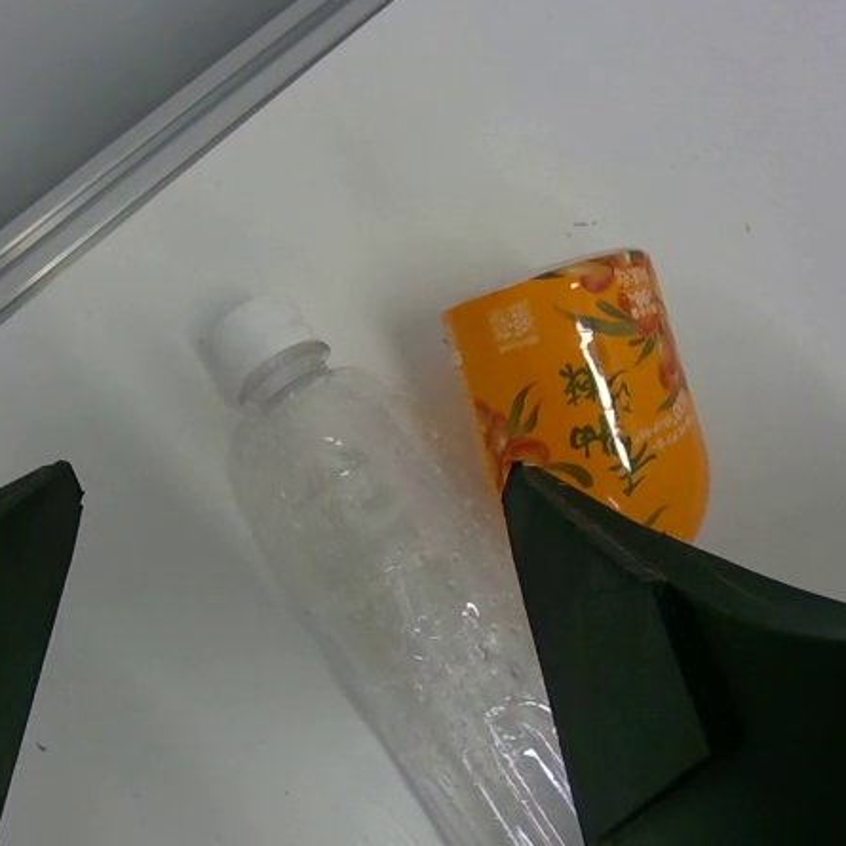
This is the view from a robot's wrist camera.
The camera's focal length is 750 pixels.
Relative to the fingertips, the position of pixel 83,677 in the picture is lower.
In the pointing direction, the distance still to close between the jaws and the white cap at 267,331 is 3.0 in.
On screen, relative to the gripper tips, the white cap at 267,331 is higher.
